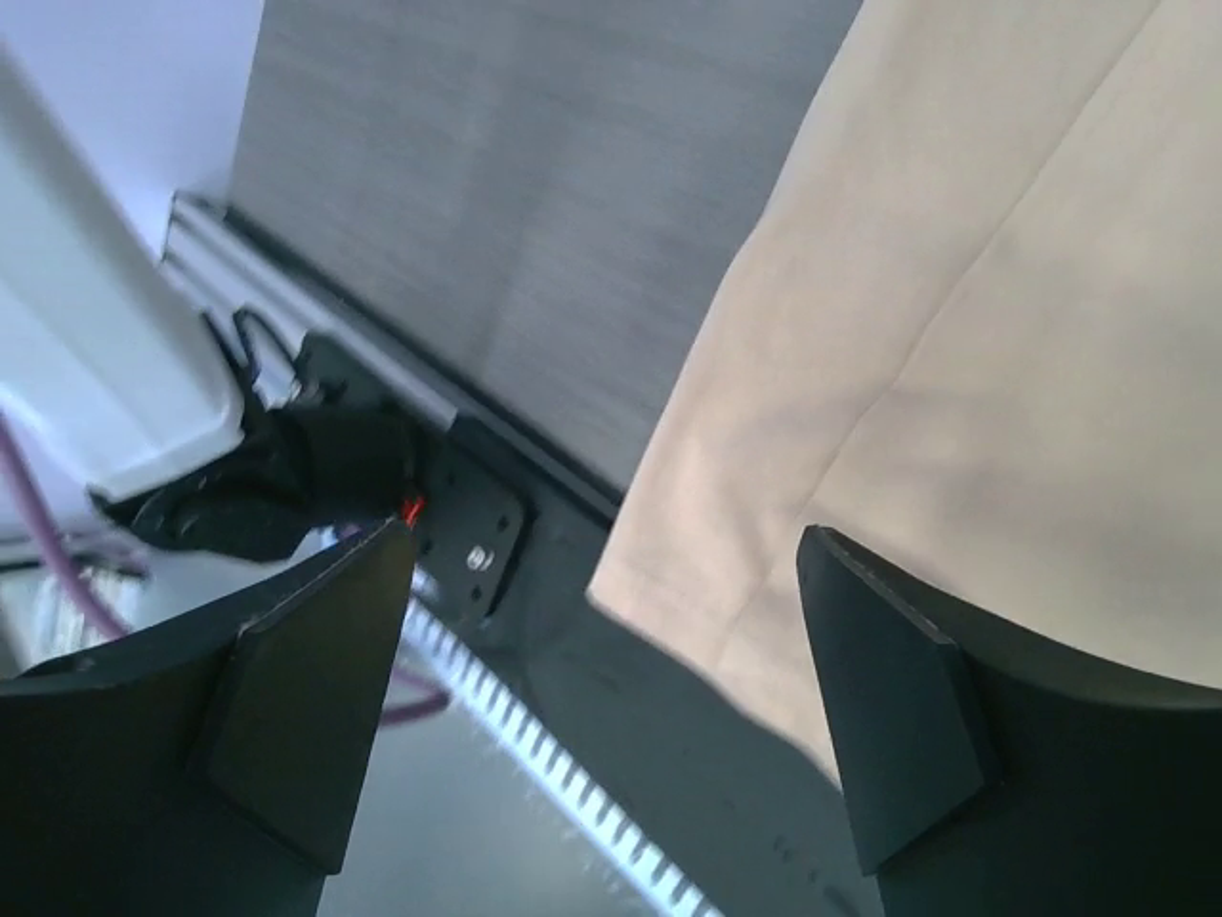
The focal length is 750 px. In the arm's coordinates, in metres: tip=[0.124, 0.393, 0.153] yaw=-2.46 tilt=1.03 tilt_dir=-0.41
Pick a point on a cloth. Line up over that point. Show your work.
Cloth: pixel (955, 344)
Spot straight below the gripper: (849, 507)
Error right in the picture ≈ 0.035 m
Error up in the picture ≈ 0.053 m
Picture right, in the arm's axes = (cos(yaw), sin(yaw)) = (cos(-2.46), sin(-2.46)) = (-0.777, -0.630)
Picture up, in the arm's axes = (-sin(yaw), cos(yaw)) = (0.630, -0.777)
Move = error right * picture right + error up * picture up = 0.035 * (-0.777, -0.630) + 0.053 * (0.630, -0.777) = (0.006, -0.063) m
New position = tip + move = (0.124, 0.393) + (0.006, -0.063) = (0.130, 0.330) m
Distance to move = sqrt(0.006^2 + (-0.063)^2) = 0.063 m
Lined up to begin with (within 0.02 m)? 0.063 >= 0.02, so no
